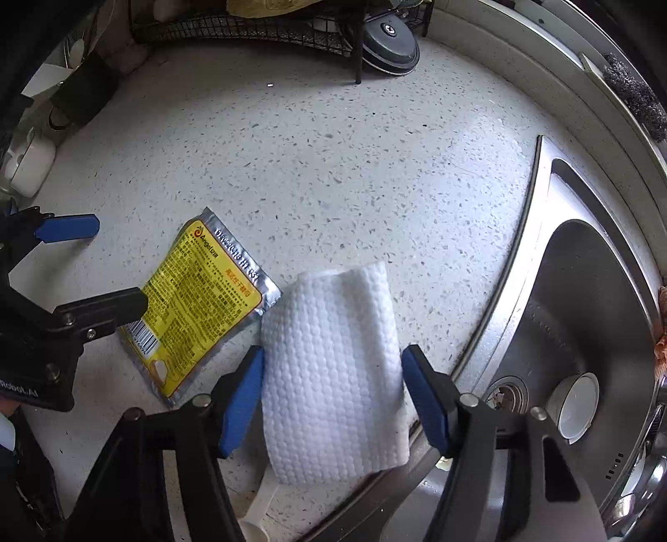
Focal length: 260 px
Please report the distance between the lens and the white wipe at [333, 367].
9.7 centimeters
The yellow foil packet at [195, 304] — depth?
11.3 centimeters
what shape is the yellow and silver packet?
roughly rectangular
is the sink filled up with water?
no, the sink isn't filled with water.
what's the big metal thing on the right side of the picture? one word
sink
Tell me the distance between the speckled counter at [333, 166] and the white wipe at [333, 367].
10.4 centimeters
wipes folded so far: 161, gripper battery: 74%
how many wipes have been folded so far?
161 wipes
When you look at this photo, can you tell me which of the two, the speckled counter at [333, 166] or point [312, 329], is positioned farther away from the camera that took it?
the speckled counter at [333, 166]
